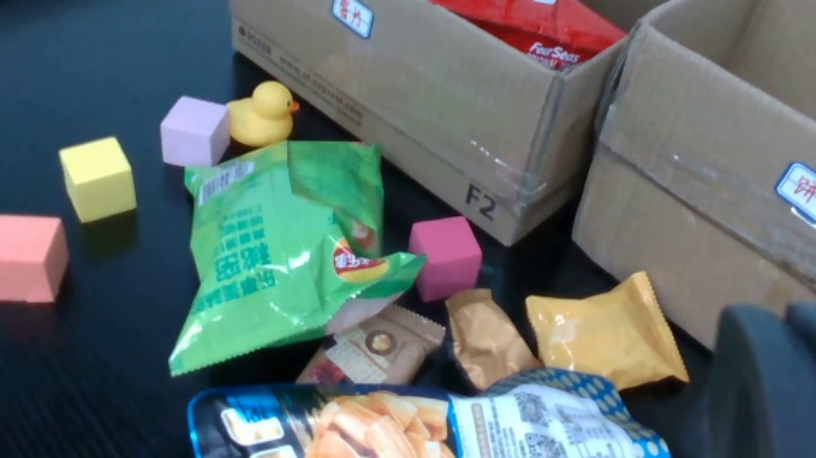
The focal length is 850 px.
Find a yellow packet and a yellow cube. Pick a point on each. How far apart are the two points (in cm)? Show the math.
Yellow packet: pixel (608, 335), depth ~ 52.3 cm
Yellow cube: pixel (98, 178), depth ~ 54.7 cm
Difference in the image plane ~ 33.3 cm
Depth difference = 54.7 - 52.3 = 2.4 cm
Distance = sqrt(difference in the image plane**2 + depth difference**2) = sqrt(33.3**2 + 2.4**2) = 33.4 cm
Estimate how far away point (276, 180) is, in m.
0.50
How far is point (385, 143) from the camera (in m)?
0.63
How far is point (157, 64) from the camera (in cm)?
68.9
